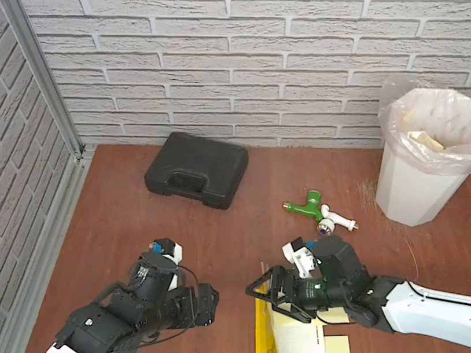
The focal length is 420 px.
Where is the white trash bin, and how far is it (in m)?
(430, 144), 0.832 m
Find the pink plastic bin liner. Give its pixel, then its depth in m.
(466, 145), 0.840 m
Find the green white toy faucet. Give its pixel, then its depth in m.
(327, 219), 1.042 m
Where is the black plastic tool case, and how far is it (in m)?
(202, 169), 1.095 m
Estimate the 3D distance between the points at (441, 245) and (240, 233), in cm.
49.5
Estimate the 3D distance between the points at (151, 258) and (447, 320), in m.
0.407
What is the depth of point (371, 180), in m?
1.164
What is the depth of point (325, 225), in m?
1.021
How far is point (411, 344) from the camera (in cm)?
87.8
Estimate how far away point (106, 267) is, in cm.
98.9
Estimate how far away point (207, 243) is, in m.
1.027
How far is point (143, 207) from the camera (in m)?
1.101
